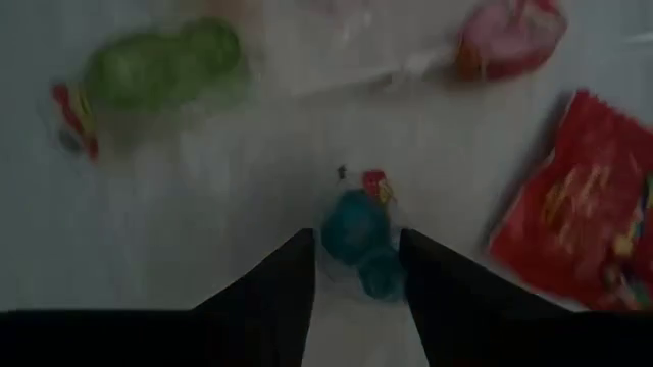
What's the z-distance of the stick located at (510, 37) from the camera? Reply in plain English.
Answer: 9.7 cm from the camera.
What's the camera depth reading for the spot at (525, 18)? Reply in plain English.
Answer: Approximately 9.7 cm.
How far away from the viewer does the spot at (201, 109) sit? Reply in plain English.
Answer: The spot at (201, 109) sits about 11.0 cm away.
Please report the distance between the lens and the spot at (449, 95). Reply in plain English.
Answer: I'd estimate 12.0 cm.
quick q: the spot at (562, 302) under 20 cm from the cam? (yes/no)
Answer: Yes
